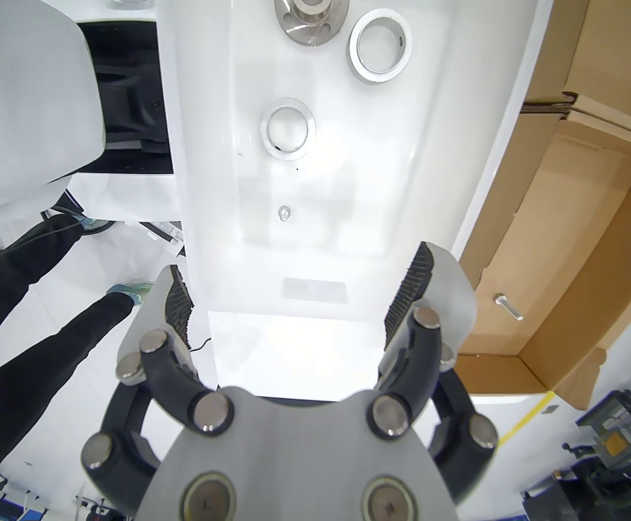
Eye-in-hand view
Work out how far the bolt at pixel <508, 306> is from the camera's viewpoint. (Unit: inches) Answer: 11.2
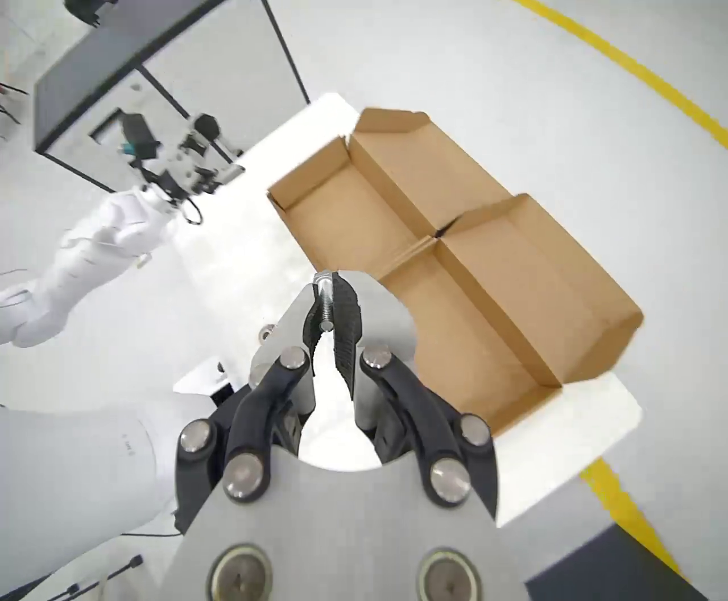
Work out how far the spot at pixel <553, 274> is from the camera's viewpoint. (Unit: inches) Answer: 20.4
